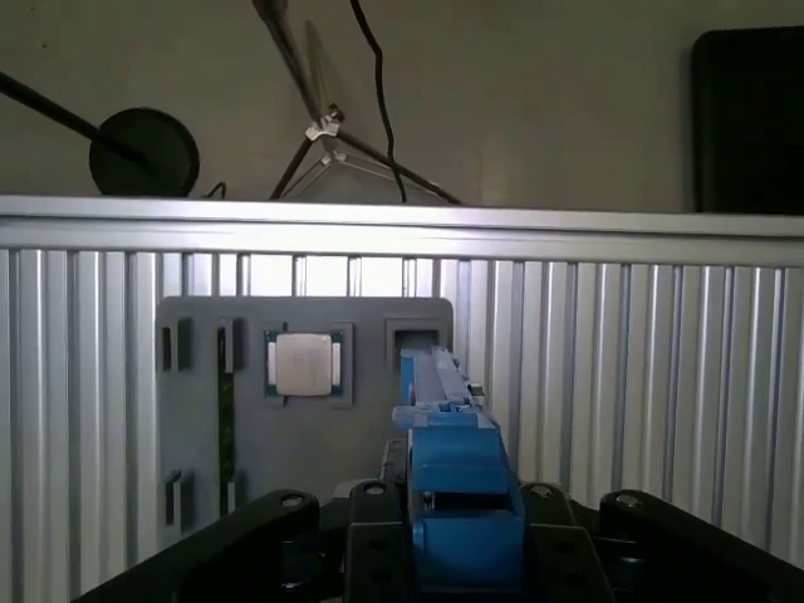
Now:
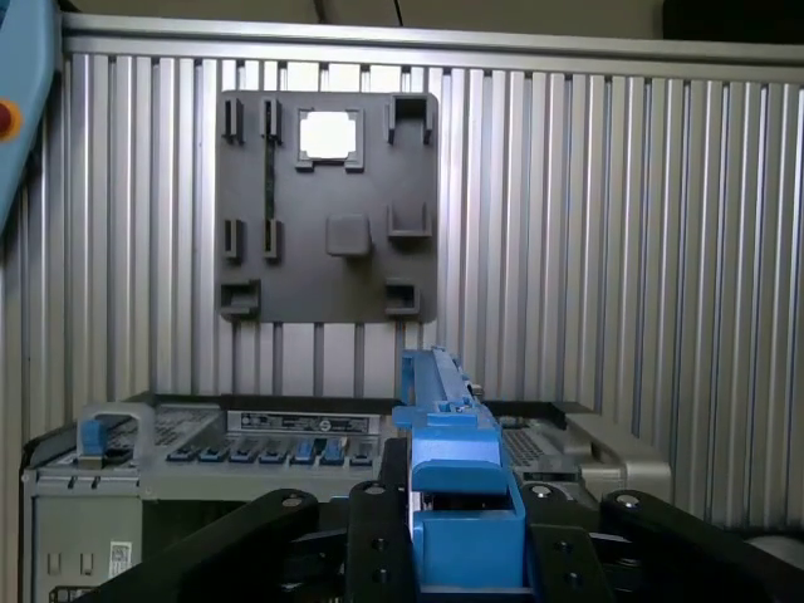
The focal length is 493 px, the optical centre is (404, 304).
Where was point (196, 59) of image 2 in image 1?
[128, 252]
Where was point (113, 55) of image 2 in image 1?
[17, 248]
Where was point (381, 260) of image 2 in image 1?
hidden
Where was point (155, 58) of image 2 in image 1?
[72, 250]
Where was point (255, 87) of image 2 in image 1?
[207, 291]
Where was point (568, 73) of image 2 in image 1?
[625, 262]
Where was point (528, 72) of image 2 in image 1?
[572, 260]
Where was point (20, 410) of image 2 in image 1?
out of view
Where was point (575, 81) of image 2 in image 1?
[635, 272]
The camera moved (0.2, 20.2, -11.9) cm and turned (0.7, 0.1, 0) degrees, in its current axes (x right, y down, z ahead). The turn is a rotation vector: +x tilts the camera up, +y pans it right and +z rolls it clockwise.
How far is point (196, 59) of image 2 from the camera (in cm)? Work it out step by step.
Match in image 1: (128, 252)
Lens distortion: small
With the camera's turn undone = (128, 252) rotated by (-0.7, -0.1, 0) degrees = (127, 258)
Parallax in y = 258 - 59 = 199 px
Pixels from centre = 258 - 304 = -46 px
Depth = (focal length * move down - pixels from centre * move ahead) / parallax = (493 * 20.2 - (-46) * (-11.9)) / 199 = (9958.6 - 547.4) / 199 = 9411.2 / 199 = 47.3 cm
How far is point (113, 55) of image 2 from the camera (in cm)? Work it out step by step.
Match in image 1: (17, 248)
Lens distortion: small
With the camera's turn undone = (17, 248) rotated by (-0.7, -0.1, 0) degrees = (16, 254)
Parallax in y = 254 - 55 = 199 px
Pixels from centre = 254 - 304 = -50 px
Depth = (focal length * move down - pixels from centre * move ahead) / parallax = (493 * 20.2 - (-50) * (-11.9)) / 199 = (9958.6 - 595) / 199 = 9363.6 / 199 = 47.1 cm
